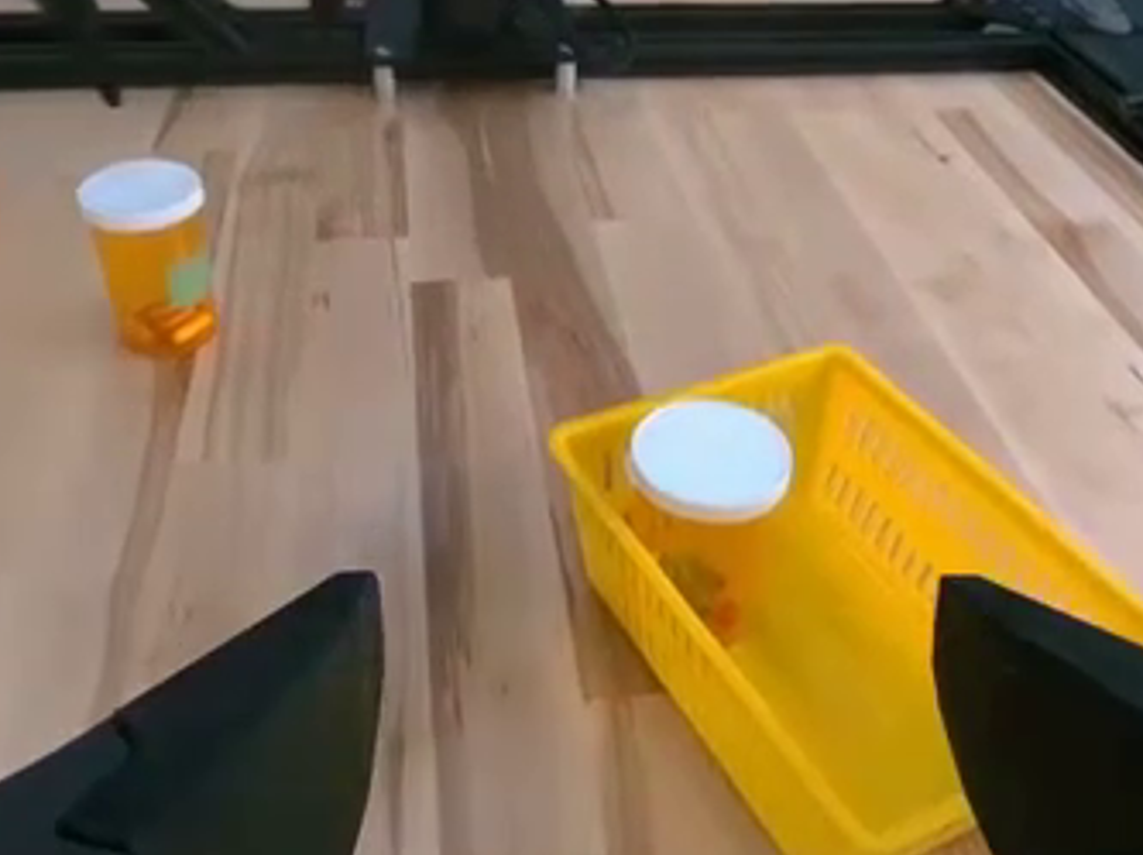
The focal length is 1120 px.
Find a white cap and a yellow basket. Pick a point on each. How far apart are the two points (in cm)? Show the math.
White cap: pixel (712, 451), depth ≈ 30.9 cm
Yellow basket: pixel (849, 678), depth ≈ 33.6 cm
Offset in the image plane ≈ 8.2 cm
Depth offset = 33.6 - 30.9 = 2.7 cm
Straight-line distance = √(offset in the image plane² + depth offset²) = √(8.2² + 2.7²) = 8.6 cm
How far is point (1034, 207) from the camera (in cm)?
57.4
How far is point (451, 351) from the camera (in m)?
0.457
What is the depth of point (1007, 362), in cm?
46.8
